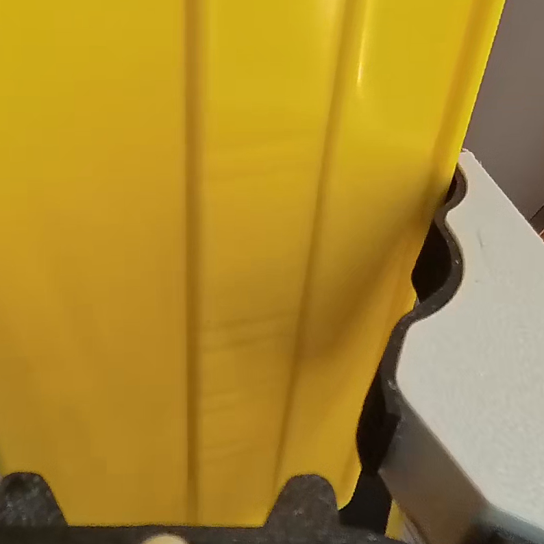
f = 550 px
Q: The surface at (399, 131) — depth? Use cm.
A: 10.7 cm
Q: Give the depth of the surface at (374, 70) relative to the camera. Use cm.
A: 9.8 cm
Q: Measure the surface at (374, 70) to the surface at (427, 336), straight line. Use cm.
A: 4.6 cm
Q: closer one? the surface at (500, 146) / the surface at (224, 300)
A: The surface at (224, 300)
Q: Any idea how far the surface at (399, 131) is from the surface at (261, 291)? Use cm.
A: 4.3 cm
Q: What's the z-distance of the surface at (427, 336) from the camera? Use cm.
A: 8.6 cm
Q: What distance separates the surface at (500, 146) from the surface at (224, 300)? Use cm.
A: 63.2 cm
